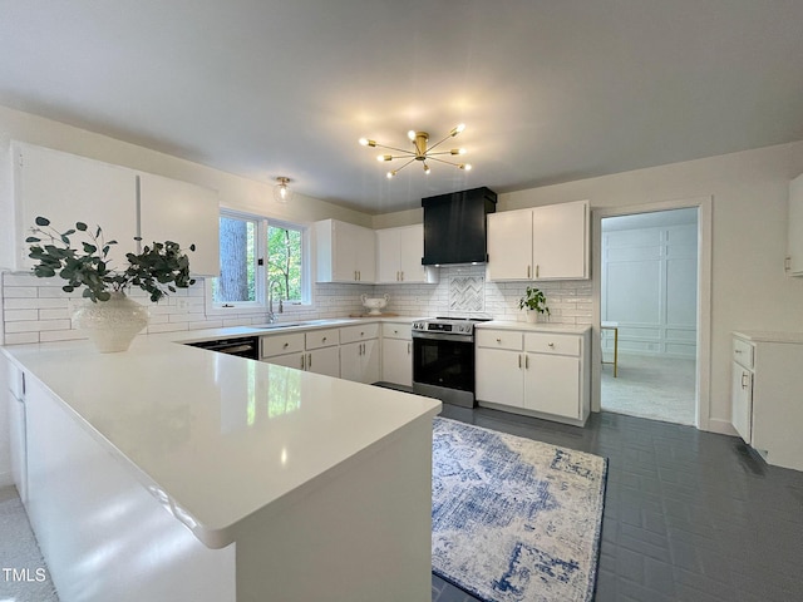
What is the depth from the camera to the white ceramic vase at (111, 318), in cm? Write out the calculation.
Opposite edges: (83, 302), (129, 347)
True span across the line of sight: about 31.3 cm
Apparent span = sqrt((129 - 83)^2 + (347 - 302)^2) = 64 px
Focal length: about 340 px
Distance = focal length * true span / apparent span = 340 * 31.3 / 64 = 166.3 cm
